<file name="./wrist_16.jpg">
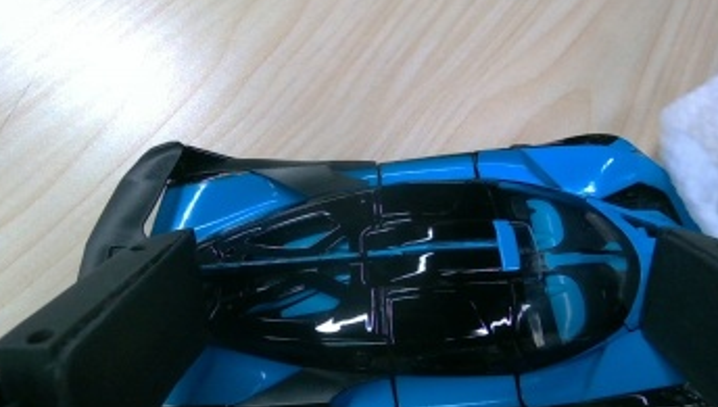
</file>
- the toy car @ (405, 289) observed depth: 3.6 in
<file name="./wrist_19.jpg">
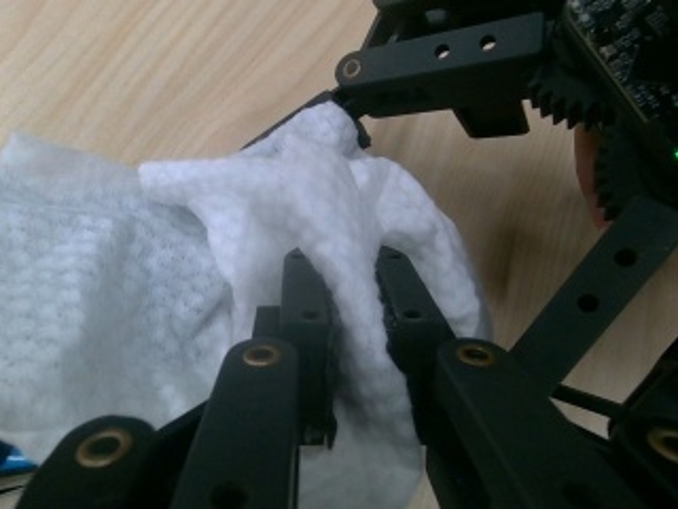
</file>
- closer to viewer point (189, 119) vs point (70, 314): point (70, 314)
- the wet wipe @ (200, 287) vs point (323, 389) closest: point (323, 389)
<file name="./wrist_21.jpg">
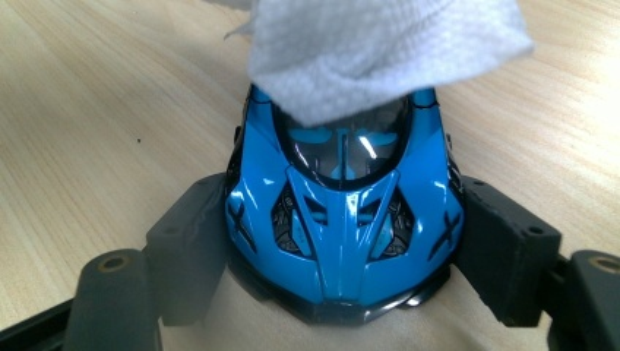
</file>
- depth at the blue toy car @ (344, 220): 3.3 in
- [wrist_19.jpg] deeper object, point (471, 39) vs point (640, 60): point (471, 39)
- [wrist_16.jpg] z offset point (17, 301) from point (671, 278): 2.3 in
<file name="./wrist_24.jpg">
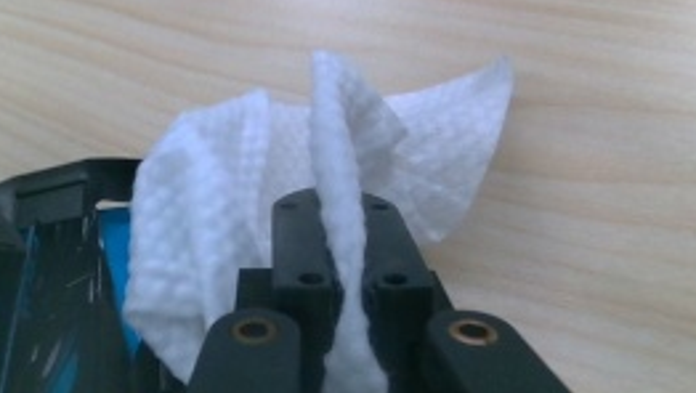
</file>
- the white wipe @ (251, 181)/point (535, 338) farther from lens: point (535, 338)
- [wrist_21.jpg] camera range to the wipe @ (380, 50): 3.4 in
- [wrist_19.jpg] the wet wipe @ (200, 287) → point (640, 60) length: 3.6 in
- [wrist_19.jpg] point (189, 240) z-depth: 3.9 in
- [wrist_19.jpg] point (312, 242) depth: 3.4 in
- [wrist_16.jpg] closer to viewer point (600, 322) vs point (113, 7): point (600, 322)
